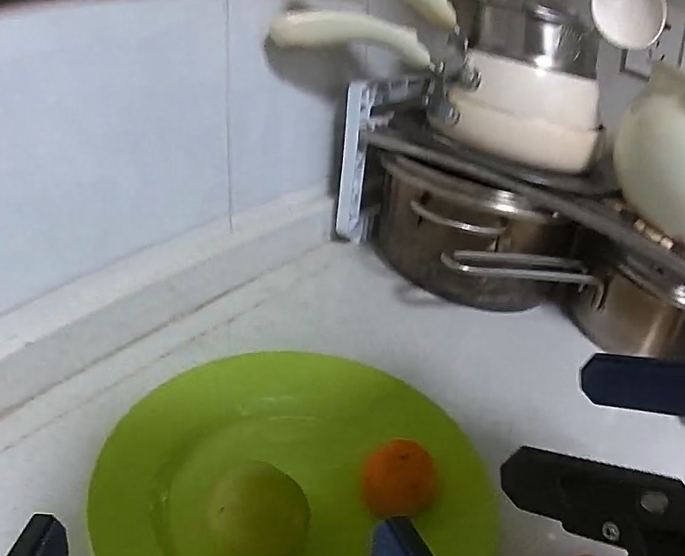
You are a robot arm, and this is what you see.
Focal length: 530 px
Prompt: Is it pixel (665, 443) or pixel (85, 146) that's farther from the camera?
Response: Pixel (665, 443).

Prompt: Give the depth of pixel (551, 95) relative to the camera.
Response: 39.9 cm.

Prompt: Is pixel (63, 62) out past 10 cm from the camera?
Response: Yes.

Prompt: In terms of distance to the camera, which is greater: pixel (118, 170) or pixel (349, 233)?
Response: Pixel (349, 233).

